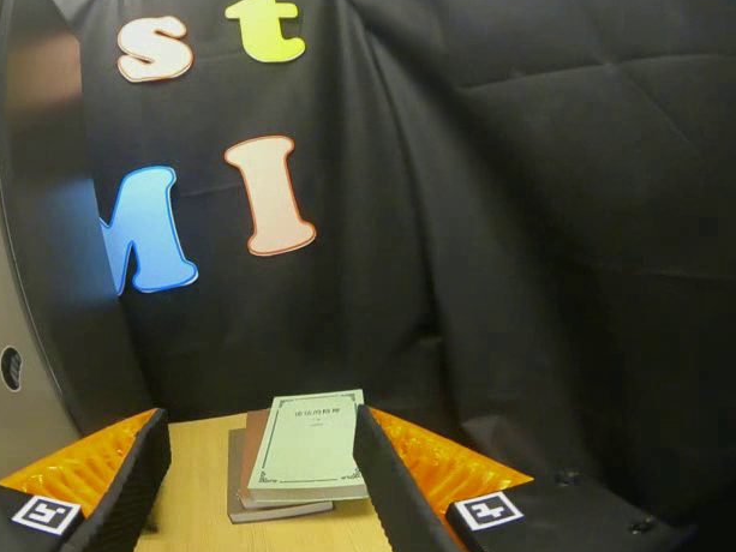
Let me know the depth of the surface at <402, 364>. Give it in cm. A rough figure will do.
About 85 centimetres.

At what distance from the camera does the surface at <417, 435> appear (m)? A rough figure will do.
About 0.13 metres.

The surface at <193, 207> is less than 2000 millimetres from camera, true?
Yes.

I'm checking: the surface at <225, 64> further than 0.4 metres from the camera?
Yes.

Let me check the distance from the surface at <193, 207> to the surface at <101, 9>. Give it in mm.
About 659 millimetres.

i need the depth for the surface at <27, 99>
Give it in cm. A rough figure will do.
About 22 centimetres.

